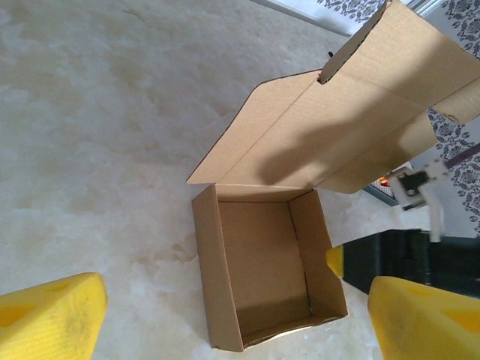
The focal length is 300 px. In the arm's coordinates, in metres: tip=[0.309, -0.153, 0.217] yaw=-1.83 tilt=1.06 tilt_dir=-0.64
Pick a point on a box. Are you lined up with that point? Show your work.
Box: pixel (262, 262)
Where the gripper would land, going straight down: (101, 318)
Error right in the picture ≈ 0.168 m
Error up in the picture ≈ 0.066 m
Picture right, in the arm's axes = (cos(yaw), sin(yaw)) = (cos(-1.83), sin(-1.83)) = (-0.256, -0.967)
Picture up, in the arm's axes = (-sin(yaw), cos(yaw)) = (0.967, -0.256)
Move = error right × picture right + error up × picture up = 0.168 × (-0.256, -0.967) + 0.066 × (0.967, -0.256) = (0.021, -0.179) m
Goal = tip + move = (0.309, -0.153) + (0.021, -0.179) = (0.330, -0.332) m
Length of the move = √(0.021² + (-0.179)²) = 0.180 m
Lined up (within 0.02 m)? 0.180 ≥ 0.02, so no
